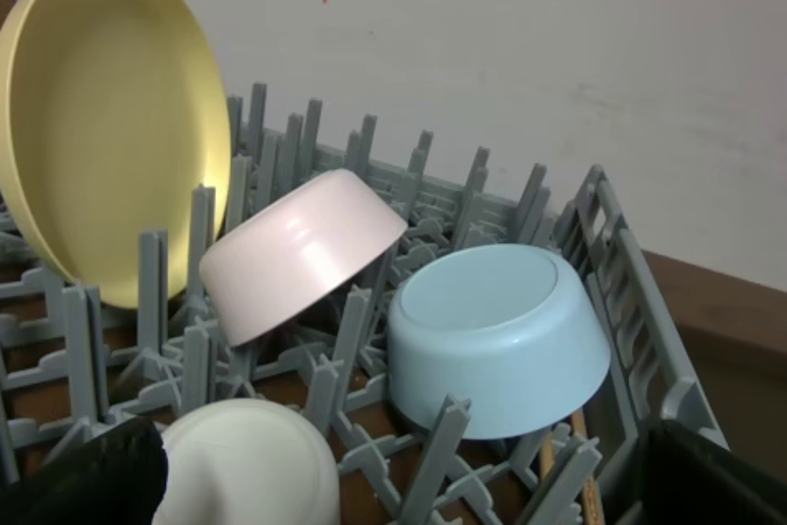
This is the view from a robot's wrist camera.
Operator: Looking at the picture, what's the actual width of the light blue bowl, in cm? Tell me briefly.
Robot: I'd say 10.7 cm.
Operator: Tell me the distance between the camera and the yellow plate. [cm] Tell me briefly.
Robot: I'd say 29.6 cm.
Operator: In this picture, how far from the camera is the light blue bowl, in cm? Tell me briefly.
Robot: Depth: 23.8 cm.
